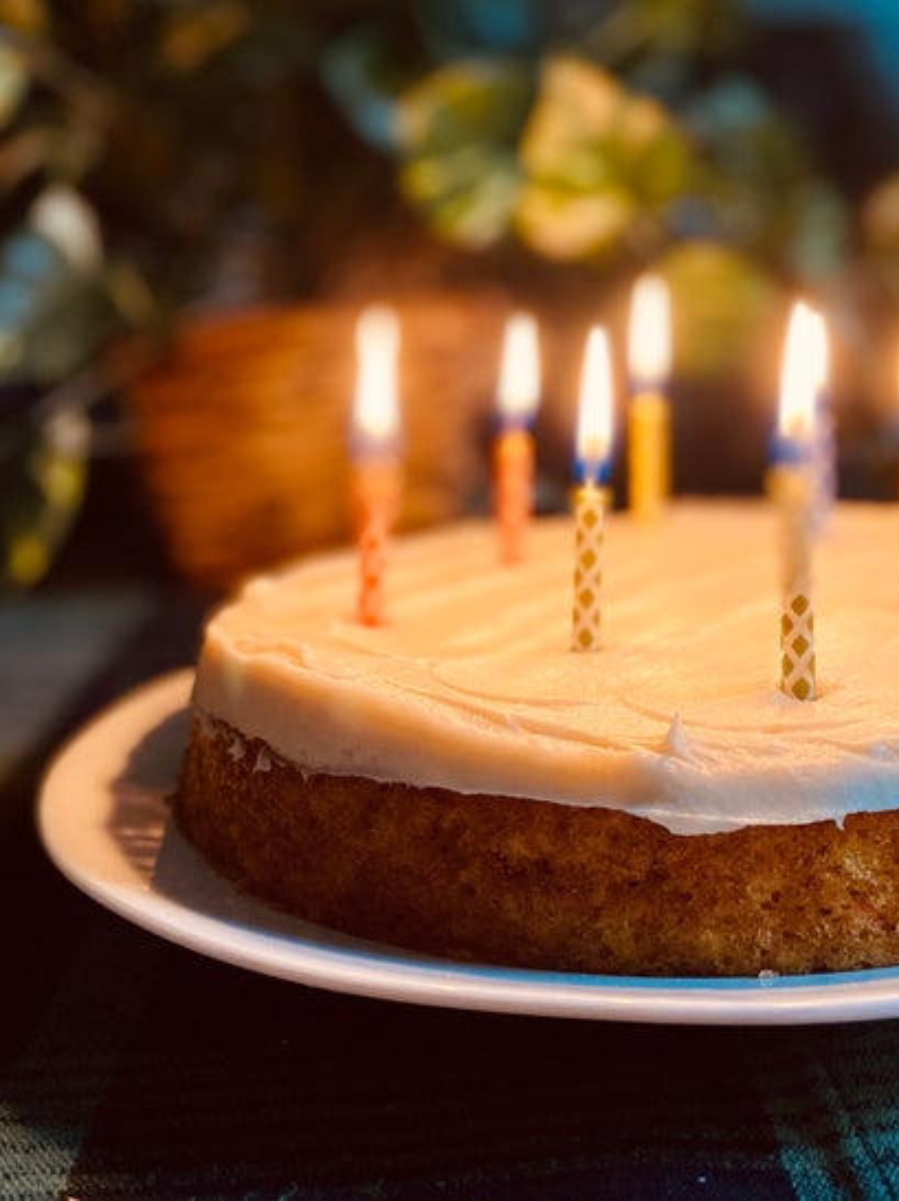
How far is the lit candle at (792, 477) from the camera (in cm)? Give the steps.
Endpoints: (800, 300), (795, 701)
Actual size ≈ 5.7 cm
Size in the image = √((800 − 795)² + (701 − 300)²) = 401 px
Focal length ≈ 1950 px
Depth = focal length × actual size / size in the image = 1950 × 5.7 / 401 = 27.7 cm
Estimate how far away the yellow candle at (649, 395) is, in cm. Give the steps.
Endpoints: (649, 273), (649, 518)
Actual size ≈ 5.3 cm
Size in the image = 518 − 273 = 245 px
Depth = focal length × actual size / size in the image = 1950 × 5.3 / 245 = 42.2 cm
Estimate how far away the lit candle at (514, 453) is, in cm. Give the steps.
Endpoints: (520, 312), (513, 562)
Actual size ≈ 5.0 cm
Size in the image = √((520 − 513)² + (562 − 312)²) = 250 px
Depth = focal length × actual size / size in the image = 1950 × 5.0 / 250 = 39.0 cm
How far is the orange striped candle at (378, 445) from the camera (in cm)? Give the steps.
Endpoints: (376, 305), (376, 626)
Actual size ≈ 5.7 cm
Size in the image = 626 − 305 = 321 px
Depth = focal length × actual size / size in the image = 1950 × 5.7 / 321 = 34.6 cm
